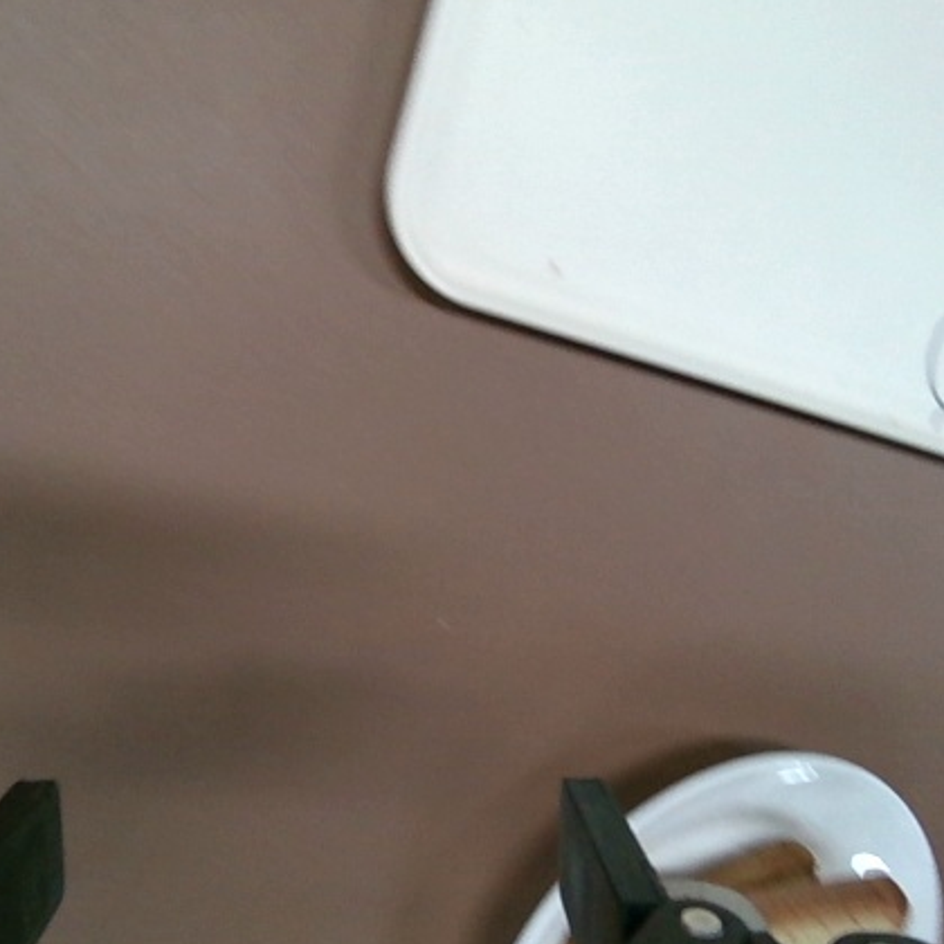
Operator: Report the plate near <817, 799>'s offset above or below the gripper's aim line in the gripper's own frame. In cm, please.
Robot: You need 8.4 cm down.
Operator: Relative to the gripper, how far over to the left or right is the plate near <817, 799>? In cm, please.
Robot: Close to 18.9 cm to the right.
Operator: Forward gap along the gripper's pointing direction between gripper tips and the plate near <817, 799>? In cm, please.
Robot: 17.3 cm along the approach axis.
